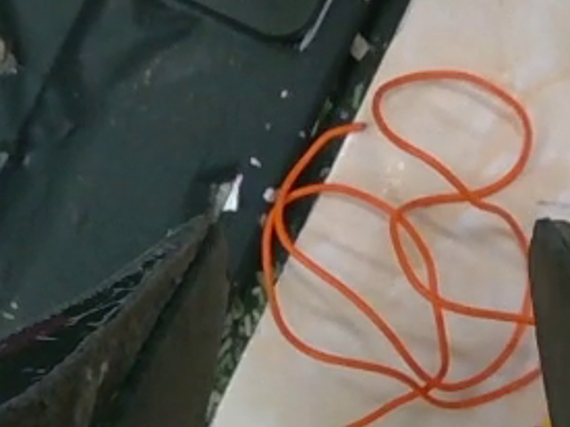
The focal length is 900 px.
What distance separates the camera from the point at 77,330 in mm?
102

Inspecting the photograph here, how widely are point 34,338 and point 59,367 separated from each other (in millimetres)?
11

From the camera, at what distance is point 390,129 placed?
21.9cm

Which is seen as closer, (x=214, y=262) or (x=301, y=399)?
(x=214, y=262)

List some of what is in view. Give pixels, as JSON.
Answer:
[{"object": "orange cable", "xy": [413, 243]}]

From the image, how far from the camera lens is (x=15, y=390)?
0.086 metres

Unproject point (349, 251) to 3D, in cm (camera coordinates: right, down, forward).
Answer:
(1.6, 0.9, 22.2)

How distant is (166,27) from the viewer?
21.7 cm

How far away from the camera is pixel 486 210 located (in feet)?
0.718

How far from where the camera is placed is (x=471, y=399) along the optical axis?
0.727 ft

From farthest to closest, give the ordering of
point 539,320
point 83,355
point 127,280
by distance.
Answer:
point 539,320 > point 127,280 > point 83,355

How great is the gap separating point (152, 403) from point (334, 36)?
0.128m

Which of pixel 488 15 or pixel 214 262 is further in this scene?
pixel 488 15

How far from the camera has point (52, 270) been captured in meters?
0.222

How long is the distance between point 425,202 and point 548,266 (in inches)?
3.55

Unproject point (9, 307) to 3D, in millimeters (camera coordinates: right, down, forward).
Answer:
(-63, 21, 223)

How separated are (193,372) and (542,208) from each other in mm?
118

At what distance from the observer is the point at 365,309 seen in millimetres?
214
